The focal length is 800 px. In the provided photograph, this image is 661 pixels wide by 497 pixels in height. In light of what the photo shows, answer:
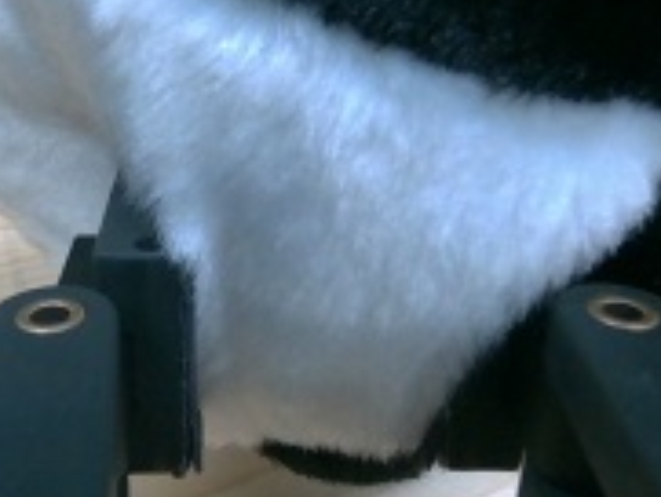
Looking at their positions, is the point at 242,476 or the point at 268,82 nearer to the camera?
the point at 268,82

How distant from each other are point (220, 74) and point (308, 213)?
0.63 inches

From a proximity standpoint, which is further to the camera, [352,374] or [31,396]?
[352,374]

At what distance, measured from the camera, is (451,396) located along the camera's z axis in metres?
0.09

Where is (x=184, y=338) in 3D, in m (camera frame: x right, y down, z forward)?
(-0.016, 0.009, 0.083)

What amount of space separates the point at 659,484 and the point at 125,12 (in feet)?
0.20

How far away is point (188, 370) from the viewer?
0.09m

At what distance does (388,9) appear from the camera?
73 mm

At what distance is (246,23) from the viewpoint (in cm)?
7.4

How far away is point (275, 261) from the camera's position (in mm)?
82

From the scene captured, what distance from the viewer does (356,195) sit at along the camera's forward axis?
78 millimetres

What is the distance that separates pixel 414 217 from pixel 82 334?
33 mm

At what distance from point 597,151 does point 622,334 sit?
0.69 inches

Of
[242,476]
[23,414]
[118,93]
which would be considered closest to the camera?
[23,414]

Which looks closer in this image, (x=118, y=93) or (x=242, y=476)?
(x=118, y=93)

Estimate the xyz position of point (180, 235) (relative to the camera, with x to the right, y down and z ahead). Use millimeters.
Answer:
(-16, -1, 83)

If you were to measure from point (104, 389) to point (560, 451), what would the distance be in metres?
0.05

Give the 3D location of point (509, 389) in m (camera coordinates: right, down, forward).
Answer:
(0.019, 0.015, 0.090)

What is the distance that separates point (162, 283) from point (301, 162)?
1.8 centimetres

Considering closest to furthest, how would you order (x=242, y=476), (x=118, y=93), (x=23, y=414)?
(x=23, y=414), (x=118, y=93), (x=242, y=476)

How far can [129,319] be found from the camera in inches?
3.14

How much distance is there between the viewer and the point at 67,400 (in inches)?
2.44

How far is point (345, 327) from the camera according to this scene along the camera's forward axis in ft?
0.28
